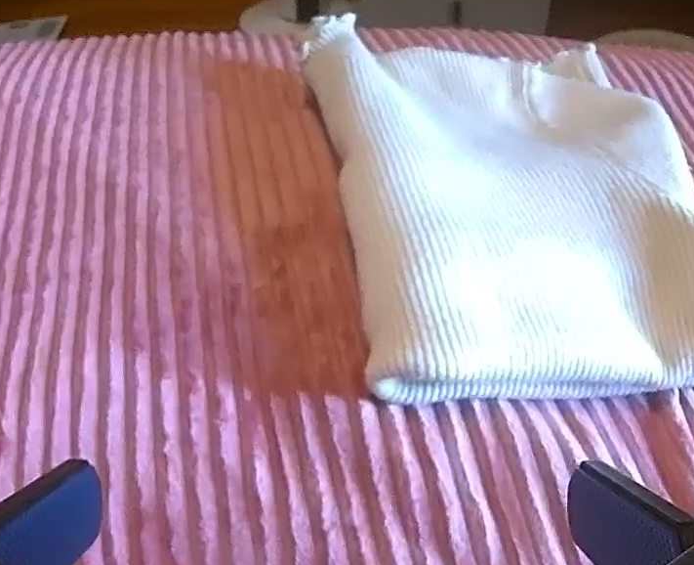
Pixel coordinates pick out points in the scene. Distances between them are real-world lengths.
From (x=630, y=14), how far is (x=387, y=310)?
5.759 feet

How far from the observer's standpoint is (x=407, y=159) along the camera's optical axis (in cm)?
35.5

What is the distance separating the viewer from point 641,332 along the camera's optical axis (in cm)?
30.7

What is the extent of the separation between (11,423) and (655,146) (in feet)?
1.16

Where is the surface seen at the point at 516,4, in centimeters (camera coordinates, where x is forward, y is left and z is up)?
(138.9, -34.7, 56.5)

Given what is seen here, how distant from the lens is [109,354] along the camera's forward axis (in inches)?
12.89

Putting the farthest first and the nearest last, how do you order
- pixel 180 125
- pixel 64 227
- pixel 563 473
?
pixel 180 125, pixel 64 227, pixel 563 473

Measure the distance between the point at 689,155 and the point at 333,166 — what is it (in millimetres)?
245

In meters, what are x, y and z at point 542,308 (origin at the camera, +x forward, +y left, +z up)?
(0.304, -0.083, -0.011)

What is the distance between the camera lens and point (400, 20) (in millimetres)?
1420

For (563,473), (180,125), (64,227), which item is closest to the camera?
(563,473)

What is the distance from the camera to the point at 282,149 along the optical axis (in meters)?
0.44

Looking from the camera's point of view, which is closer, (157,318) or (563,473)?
(563,473)

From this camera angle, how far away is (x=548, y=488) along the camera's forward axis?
283mm

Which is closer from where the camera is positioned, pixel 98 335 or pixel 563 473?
pixel 563 473

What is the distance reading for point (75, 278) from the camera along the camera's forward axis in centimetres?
36.2

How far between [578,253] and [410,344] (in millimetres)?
93

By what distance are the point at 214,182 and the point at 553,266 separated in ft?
0.67

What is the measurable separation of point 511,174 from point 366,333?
116 millimetres

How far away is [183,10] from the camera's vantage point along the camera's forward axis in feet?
5.59

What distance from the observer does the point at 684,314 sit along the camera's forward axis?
1.001 feet

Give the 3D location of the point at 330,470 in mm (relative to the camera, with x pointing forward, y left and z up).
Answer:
(293, 7, -77)

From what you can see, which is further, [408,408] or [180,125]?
[180,125]
